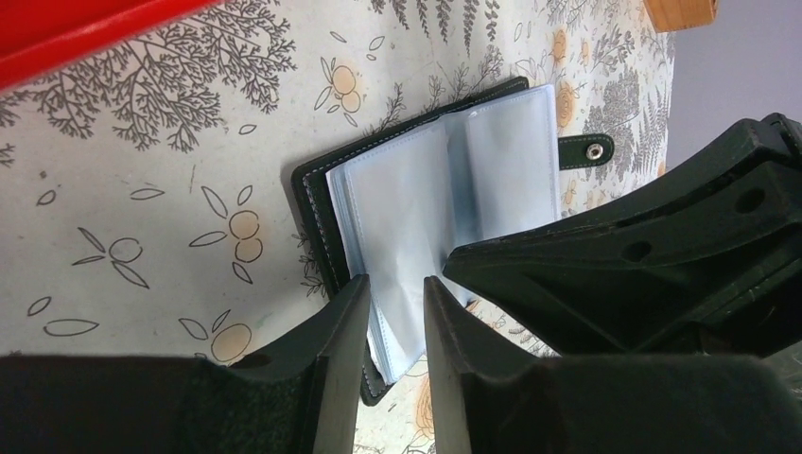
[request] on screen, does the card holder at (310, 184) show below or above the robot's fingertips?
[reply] above
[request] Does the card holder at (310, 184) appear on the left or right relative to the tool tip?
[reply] left
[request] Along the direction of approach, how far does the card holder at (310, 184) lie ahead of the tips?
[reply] 0.015 m
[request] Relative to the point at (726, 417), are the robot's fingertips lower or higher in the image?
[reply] higher
